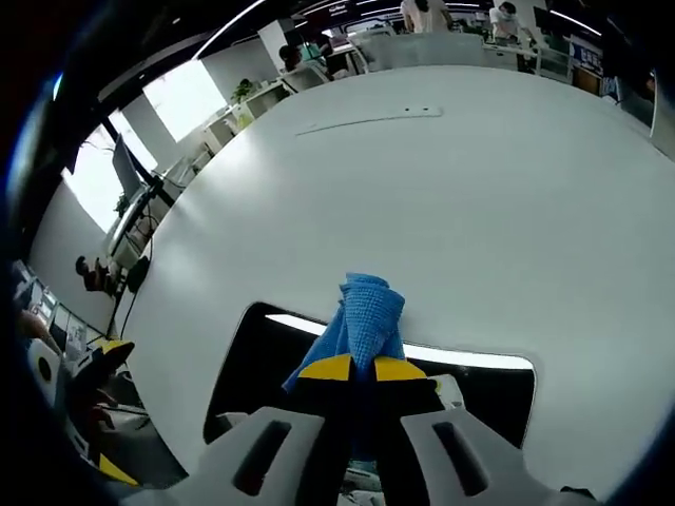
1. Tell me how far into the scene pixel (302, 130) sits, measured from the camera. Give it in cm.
42.4 cm
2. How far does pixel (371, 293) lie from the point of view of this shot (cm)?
10.6 cm
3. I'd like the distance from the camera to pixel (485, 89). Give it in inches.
13.6 in
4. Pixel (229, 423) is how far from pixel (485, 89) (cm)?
72.7 cm
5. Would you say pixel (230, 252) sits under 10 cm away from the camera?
No
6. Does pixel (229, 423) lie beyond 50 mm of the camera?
Yes
